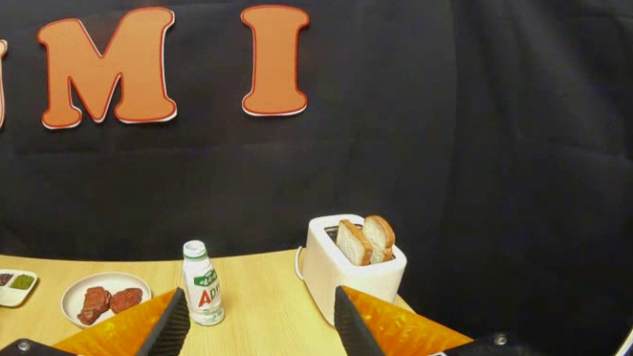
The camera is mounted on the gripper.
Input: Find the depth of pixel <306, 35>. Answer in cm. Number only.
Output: 69
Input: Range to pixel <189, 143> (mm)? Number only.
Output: 686
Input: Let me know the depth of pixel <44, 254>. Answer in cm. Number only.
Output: 65
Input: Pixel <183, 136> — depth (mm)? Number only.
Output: 675
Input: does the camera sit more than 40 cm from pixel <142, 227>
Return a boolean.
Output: True
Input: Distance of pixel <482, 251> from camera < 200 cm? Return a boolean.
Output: True
